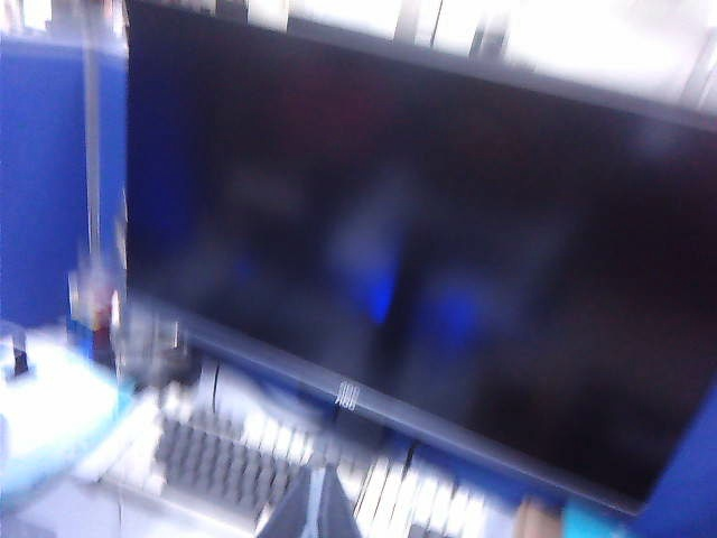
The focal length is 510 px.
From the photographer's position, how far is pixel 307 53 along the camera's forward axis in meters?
0.453

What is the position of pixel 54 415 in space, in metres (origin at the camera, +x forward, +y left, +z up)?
(0.616, 0.374, -0.178)

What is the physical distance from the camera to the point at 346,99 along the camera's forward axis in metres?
0.454

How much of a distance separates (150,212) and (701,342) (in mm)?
554

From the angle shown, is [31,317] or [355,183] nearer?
[355,183]

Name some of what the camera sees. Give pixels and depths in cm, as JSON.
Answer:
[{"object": "keyboard", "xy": [225, 454], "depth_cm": 62.6}, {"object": "dark monitor", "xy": [403, 248], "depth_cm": 48.2}]

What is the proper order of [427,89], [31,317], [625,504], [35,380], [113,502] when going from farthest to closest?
[31,317]
[35,380]
[113,502]
[625,504]
[427,89]

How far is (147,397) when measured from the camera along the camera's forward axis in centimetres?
68.1

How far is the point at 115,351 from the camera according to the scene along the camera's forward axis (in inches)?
28.45

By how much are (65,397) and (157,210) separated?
0.281m

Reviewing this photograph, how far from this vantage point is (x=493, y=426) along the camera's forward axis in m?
0.515

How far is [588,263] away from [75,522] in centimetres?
59.1

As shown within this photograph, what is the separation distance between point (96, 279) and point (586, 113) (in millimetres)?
733

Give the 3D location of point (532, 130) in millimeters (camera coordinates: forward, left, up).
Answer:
(409, -134, 109)

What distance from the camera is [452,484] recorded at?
0.704 metres

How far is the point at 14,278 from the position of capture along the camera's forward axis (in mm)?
732

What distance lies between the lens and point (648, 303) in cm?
42.2

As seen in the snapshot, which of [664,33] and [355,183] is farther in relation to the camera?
[664,33]
